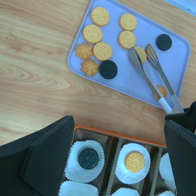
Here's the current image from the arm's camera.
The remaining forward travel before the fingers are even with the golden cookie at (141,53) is 12.3 inches.
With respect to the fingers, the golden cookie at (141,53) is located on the right.
